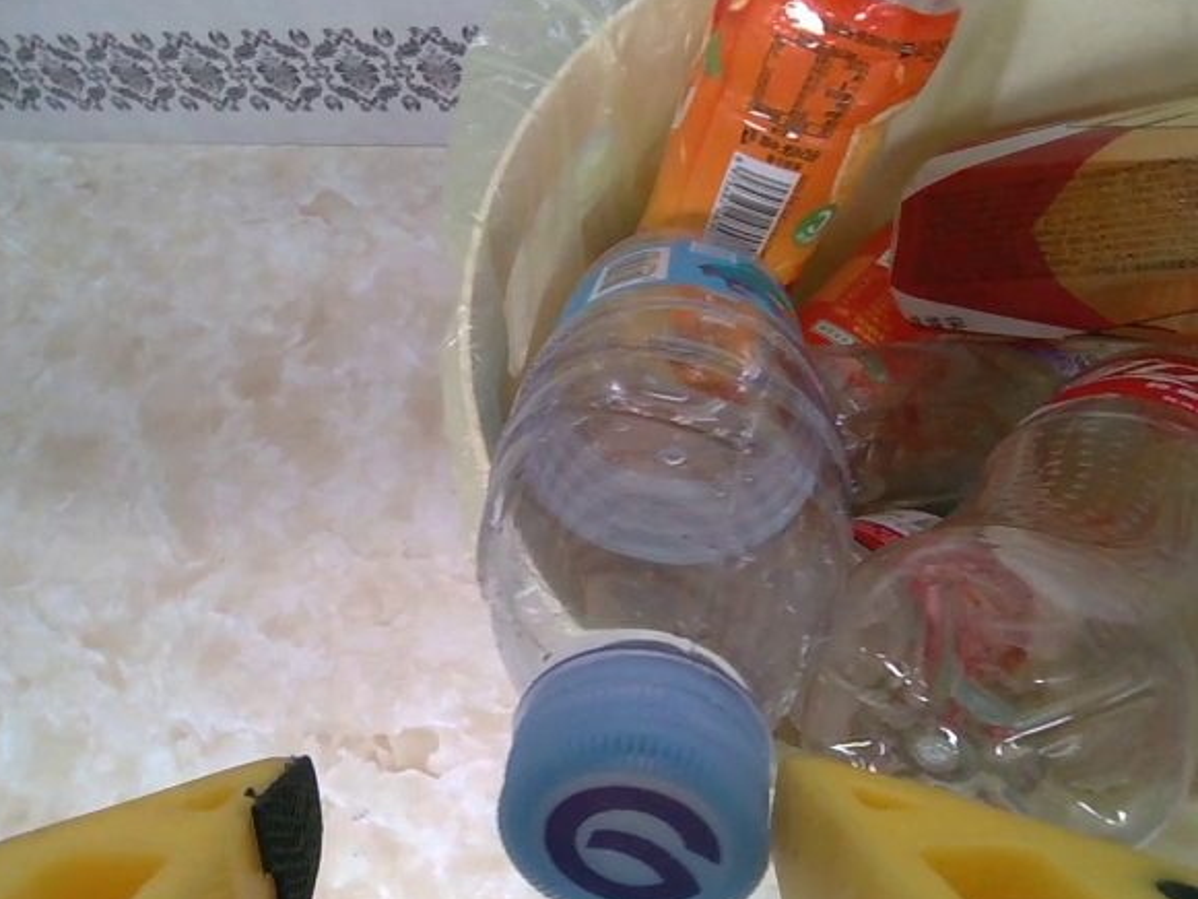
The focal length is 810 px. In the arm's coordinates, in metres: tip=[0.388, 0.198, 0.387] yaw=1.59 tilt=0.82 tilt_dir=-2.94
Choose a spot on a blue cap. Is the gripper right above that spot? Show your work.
Blue cap: pixel (631, 811)
Where the gripper would land: (544, 797)
Offset right in the image ≈ 0.011 m
Offset up in the image ≈ -0.001 m
Image right, in the arm's axes = (cos(yaw), sin(yaw)) = (cos(1.59), sin(1.59)) = (-0.019, 1.000)
Image up, in the arm's axes = (-sin(yaw), cos(yaw)) = (-1.000, -0.019)
Move = offset right × image right + offset up × image up = 0.011 × (-0.019, 1.000) + (-0.001) × (-1.000, -0.019) = (0.001, 0.011) m
Target = tip + move = (0.388, 0.198) + (0.001, 0.011) = (0.389, 0.209) m
Distance to move = √(0.001² + 0.011²) = 0.011 m
Lined up (within 0.02 m)? 0.011 < 0.02, so yes
